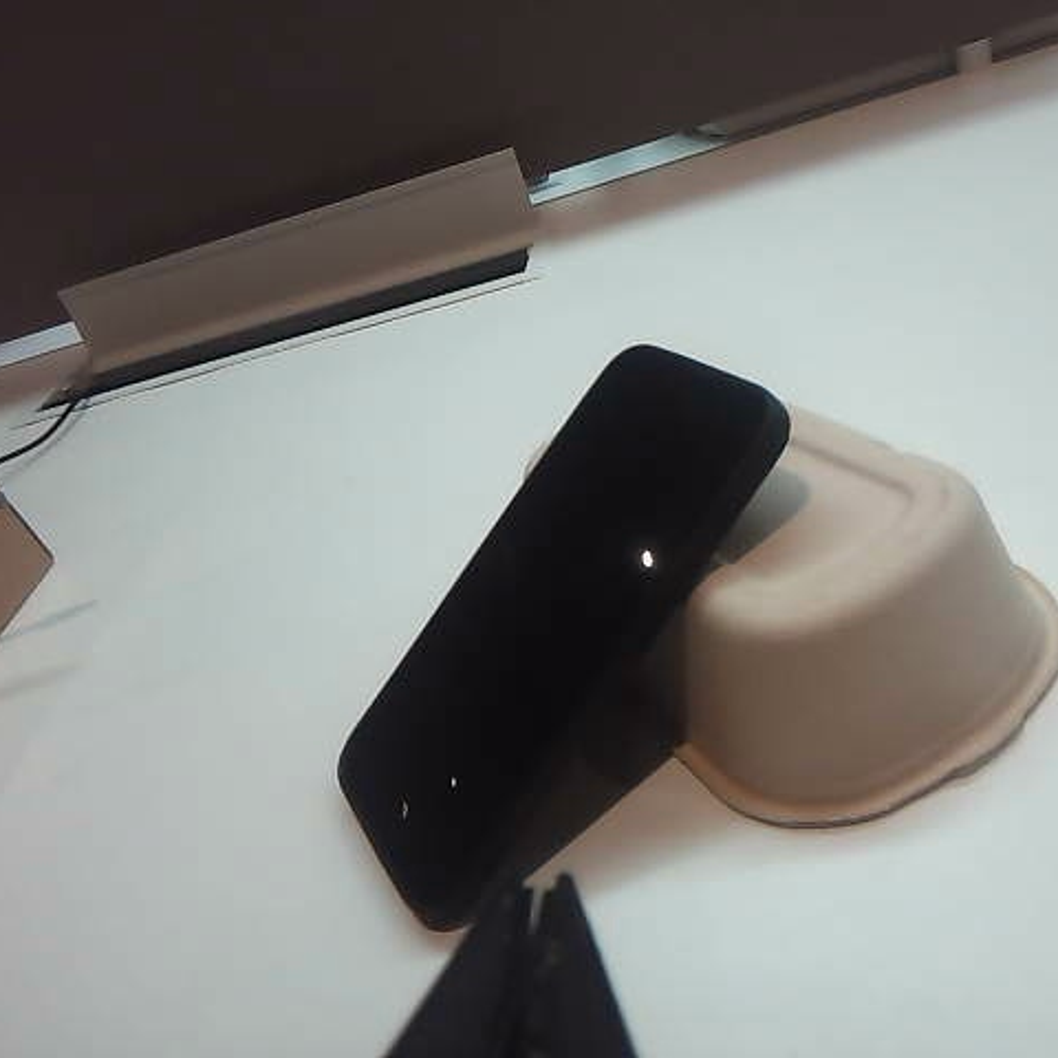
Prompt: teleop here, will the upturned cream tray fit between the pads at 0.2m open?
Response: yes

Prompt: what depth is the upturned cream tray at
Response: roughly 0.237m

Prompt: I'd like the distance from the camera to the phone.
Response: roughly 0.259m

